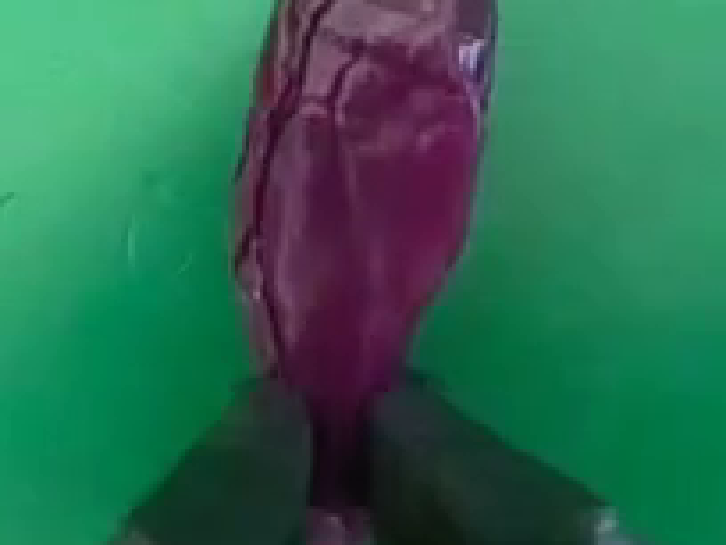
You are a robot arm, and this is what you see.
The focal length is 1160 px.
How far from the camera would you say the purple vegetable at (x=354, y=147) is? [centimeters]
9.7 cm
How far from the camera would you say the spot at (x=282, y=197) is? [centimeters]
10.0 cm
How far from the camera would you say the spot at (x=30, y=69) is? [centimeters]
11.2 cm
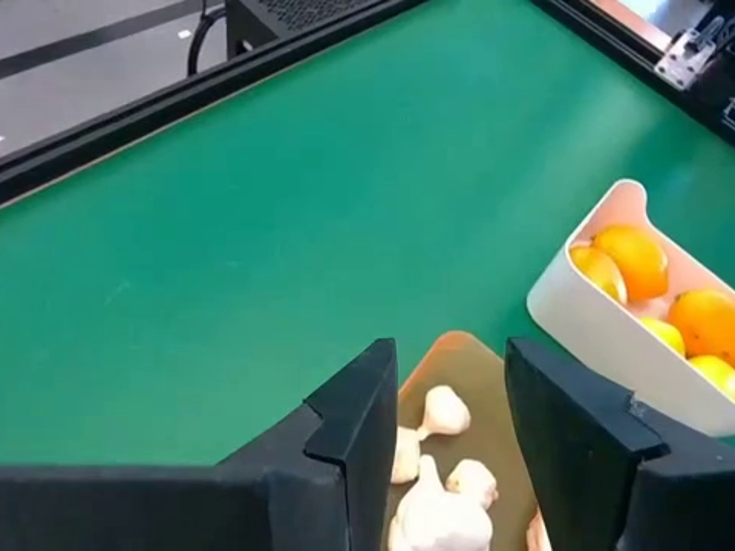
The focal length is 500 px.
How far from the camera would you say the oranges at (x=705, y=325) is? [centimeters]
38.9 cm
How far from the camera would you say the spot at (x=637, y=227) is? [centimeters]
42.7 cm
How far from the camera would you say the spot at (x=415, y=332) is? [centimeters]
38.6 cm
